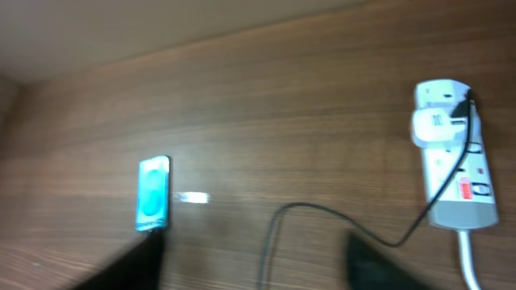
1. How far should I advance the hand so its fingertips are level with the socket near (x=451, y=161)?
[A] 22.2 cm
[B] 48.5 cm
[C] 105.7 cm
[A] 22.2 cm
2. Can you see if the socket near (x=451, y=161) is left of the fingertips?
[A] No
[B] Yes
[A] No
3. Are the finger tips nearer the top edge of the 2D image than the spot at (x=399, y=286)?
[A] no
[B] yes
[B] yes
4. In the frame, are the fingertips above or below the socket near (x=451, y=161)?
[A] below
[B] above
[A] below
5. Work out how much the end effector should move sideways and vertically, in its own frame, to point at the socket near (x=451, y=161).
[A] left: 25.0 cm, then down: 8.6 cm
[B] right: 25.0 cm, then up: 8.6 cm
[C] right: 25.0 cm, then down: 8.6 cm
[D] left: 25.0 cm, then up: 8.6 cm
[C] right: 25.0 cm, then down: 8.6 cm
